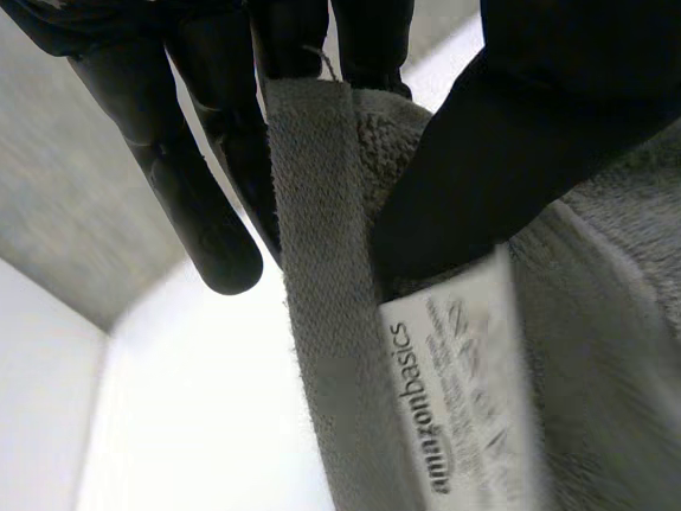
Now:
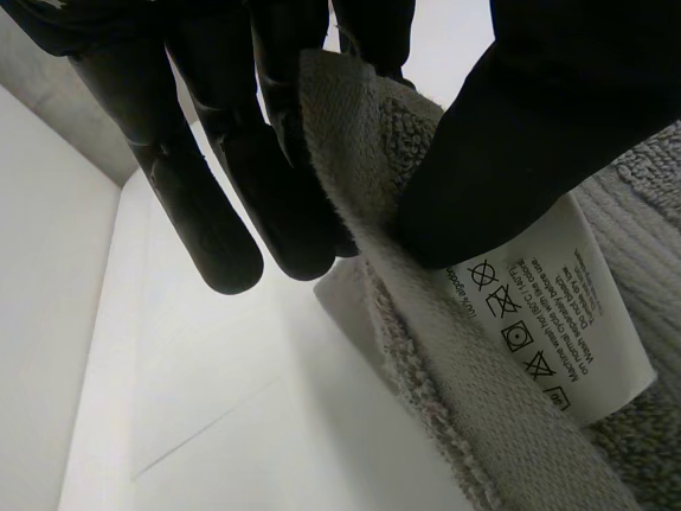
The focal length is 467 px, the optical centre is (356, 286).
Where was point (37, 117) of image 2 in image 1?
[17, 272]
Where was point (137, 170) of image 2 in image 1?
[127, 313]
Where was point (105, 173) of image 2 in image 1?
[91, 320]
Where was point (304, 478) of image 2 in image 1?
out of view
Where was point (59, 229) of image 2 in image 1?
[34, 407]
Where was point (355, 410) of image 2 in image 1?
out of view
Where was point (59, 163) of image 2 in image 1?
[40, 320]
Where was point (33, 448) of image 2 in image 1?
out of view
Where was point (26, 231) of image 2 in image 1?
out of view
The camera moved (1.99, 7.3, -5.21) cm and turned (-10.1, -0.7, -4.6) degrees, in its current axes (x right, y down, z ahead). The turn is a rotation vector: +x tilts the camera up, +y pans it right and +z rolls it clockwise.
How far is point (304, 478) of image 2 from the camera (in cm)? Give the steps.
In image 1: out of view, so can't triangulate
Estimated depth ≈ 20.4 cm
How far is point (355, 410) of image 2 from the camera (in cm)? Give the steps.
In image 1: out of view, so can't triangulate
Estimated depth ≈ 21.0 cm
